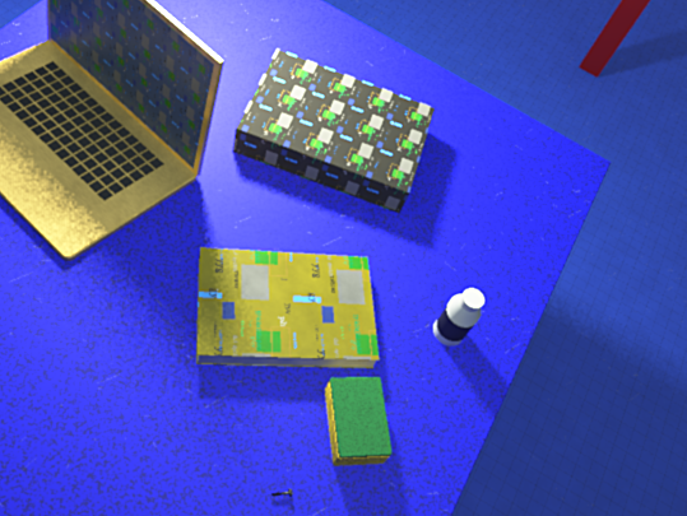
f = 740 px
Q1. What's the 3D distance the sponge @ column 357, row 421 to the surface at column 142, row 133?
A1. 55.8 centimeters.

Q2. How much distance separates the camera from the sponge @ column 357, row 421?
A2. 94.4 centimeters.

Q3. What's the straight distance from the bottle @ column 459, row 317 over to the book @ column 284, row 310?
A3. 24.0 centimeters.

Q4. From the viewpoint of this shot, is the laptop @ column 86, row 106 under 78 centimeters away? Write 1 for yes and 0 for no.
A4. 0

